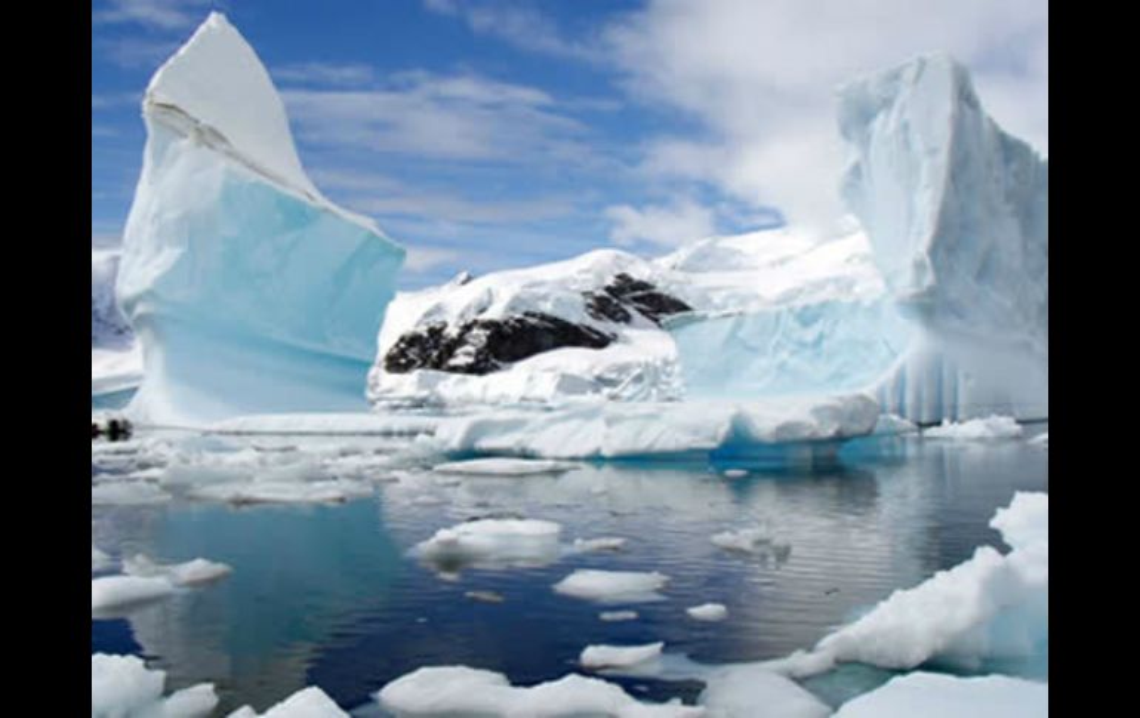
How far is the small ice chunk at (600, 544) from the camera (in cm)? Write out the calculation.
Edges: (573, 546), (626, 542)
Real size ≈ 40.9 cm
Size in pixels = √((626 - 573)² + (546 - 542)²) = 53 px
Focal length ≈ 1030 px
Distance from the camera = focal length × real size / size in pixels = 1030 × 40.9 / 53 = 794.8 cm
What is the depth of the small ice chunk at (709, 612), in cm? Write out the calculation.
Edges: (685, 612), (728, 612)
Real size ≈ 23.5 cm
Size in pixels = 728 - 685 = 43 px
Distance from the camera = focal length × real size / size in pixels = 1030 × 23.5 / 43 = 562.9 cm
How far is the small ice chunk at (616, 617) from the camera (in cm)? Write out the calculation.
Edges: (598, 617), (638, 615)
Real size ≈ 21.9 cm
Size in pixels = √((638 - 598)² + (617 - 615)²) = 40 px
Distance from the camera = focal length × real size / size in pixels = 1030 × 21.9 / 40 = 563.9 cm
